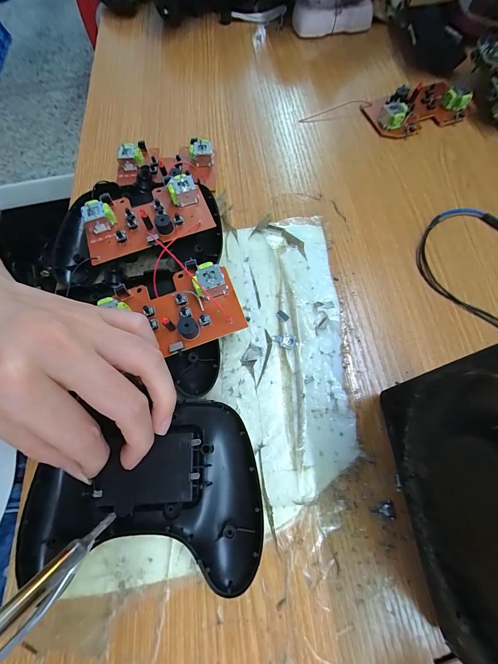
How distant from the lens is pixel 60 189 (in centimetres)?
70.8

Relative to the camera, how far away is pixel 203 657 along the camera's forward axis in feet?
0.445

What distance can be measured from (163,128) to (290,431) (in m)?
0.309

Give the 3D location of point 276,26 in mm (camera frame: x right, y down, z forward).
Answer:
(33, -371, 332)

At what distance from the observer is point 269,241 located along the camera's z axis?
0.218 metres

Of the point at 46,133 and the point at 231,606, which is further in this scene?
the point at 46,133

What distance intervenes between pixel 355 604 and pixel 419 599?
0.033 metres

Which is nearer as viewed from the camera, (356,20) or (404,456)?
(404,456)

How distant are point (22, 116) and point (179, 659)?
212.4cm

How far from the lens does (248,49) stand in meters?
0.325

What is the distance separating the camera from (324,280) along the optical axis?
8.06 inches

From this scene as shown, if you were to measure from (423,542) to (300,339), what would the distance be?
0.128m

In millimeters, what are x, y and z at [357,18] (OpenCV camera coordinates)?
(125, -361, 315)

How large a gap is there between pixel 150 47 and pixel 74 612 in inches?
20.48

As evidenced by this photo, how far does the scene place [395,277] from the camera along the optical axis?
20.5 cm

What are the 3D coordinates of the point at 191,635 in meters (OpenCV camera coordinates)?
(-0.029, 0.154, 0.139)

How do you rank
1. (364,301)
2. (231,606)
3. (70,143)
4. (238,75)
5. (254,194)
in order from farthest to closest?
(70,143), (238,75), (254,194), (364,301), (231,606)

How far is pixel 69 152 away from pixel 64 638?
1763mm

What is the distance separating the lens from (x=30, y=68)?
1552mm

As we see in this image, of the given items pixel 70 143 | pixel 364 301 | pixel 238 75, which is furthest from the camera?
pixel 70 143

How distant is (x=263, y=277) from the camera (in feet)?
0.681

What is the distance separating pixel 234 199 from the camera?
0.238 meters

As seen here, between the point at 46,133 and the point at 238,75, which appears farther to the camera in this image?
the point at 46,133
